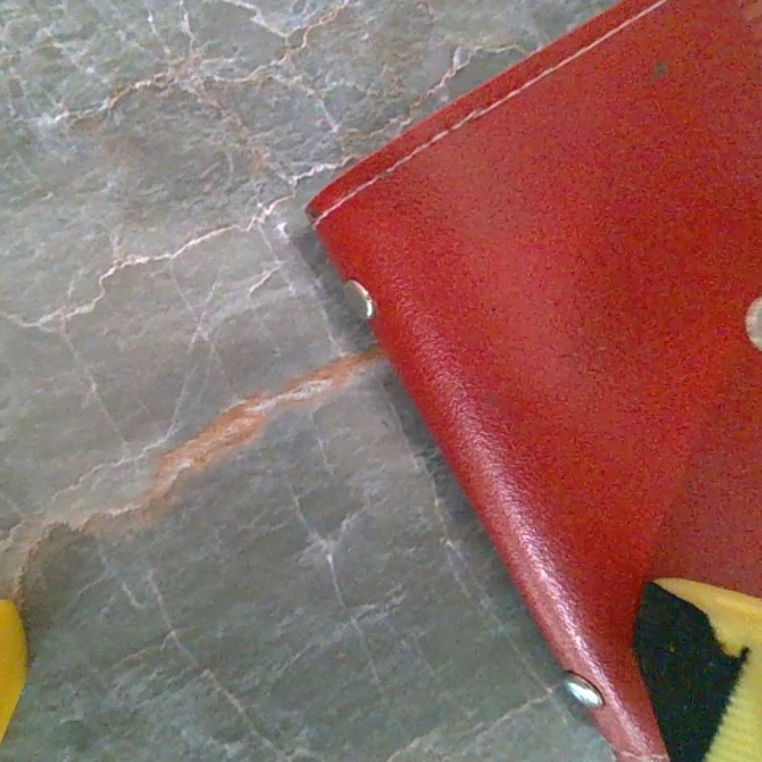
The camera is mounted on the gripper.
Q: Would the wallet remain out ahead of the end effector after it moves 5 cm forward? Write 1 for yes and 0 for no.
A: 0
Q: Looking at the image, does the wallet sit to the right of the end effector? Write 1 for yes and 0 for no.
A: 1
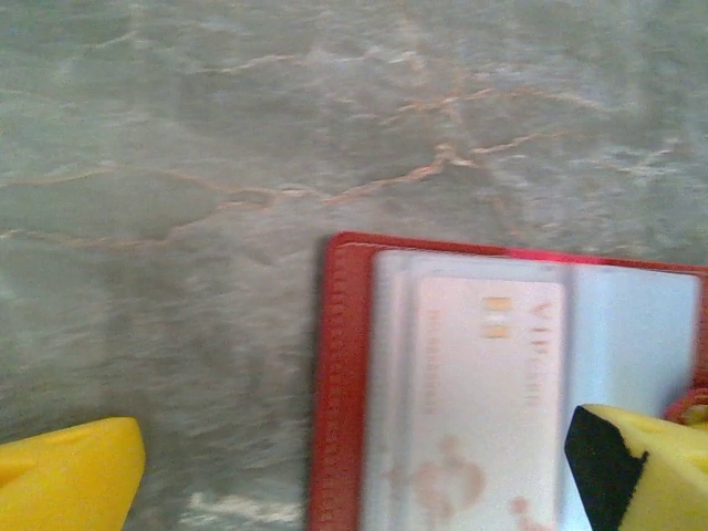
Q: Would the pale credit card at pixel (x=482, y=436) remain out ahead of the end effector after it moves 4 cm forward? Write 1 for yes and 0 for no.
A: 0
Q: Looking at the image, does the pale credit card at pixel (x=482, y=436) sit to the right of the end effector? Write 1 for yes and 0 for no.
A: 1
